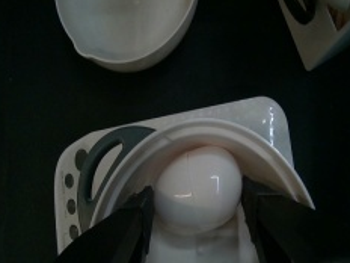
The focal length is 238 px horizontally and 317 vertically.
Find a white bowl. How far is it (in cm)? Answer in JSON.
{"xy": [126, 15], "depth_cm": 20.2}
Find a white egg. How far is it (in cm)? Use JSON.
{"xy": [196, 197], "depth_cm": 12.2}
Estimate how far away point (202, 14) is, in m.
0.207
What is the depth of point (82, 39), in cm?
18.4
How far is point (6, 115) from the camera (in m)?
0.199
